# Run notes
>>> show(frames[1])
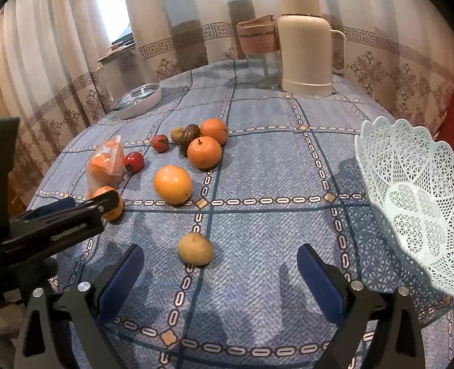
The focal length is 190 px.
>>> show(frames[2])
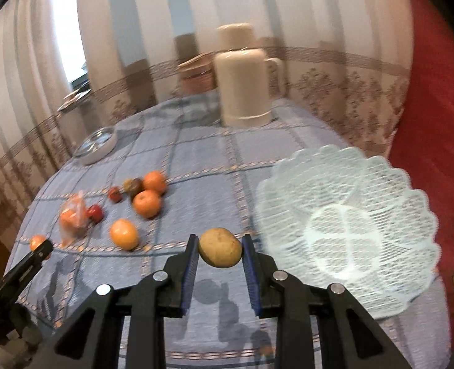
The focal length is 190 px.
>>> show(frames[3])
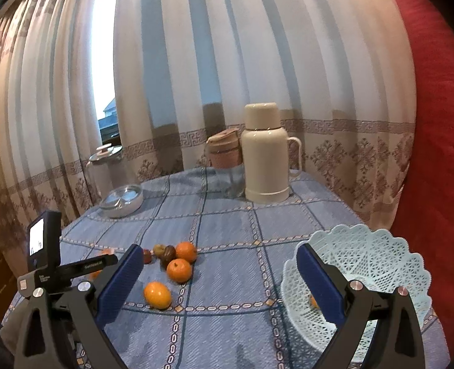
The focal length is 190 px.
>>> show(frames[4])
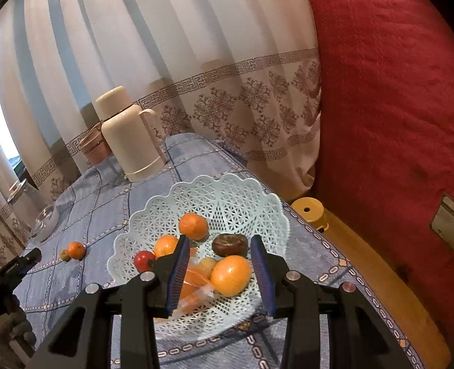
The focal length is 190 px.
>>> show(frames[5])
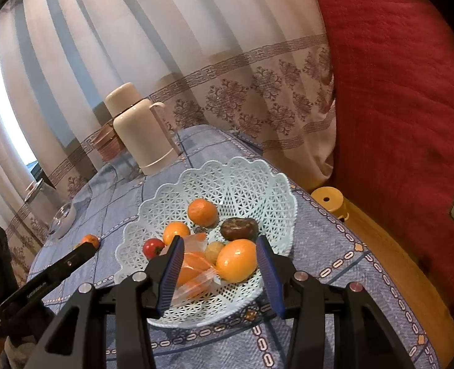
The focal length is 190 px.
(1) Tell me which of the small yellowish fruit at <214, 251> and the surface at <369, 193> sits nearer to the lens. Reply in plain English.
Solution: The small yellowish fruit at <214, 251> is the nearer one.
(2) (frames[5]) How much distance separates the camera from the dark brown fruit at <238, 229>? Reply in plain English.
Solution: 0.189 metres or so.
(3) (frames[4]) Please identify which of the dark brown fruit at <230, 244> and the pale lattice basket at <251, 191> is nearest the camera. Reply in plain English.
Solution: the dark brown fruit
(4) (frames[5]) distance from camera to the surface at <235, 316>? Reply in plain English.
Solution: Depth: 0.145 metres.
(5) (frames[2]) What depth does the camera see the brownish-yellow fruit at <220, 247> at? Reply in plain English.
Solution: Approximately 0.108 metres.
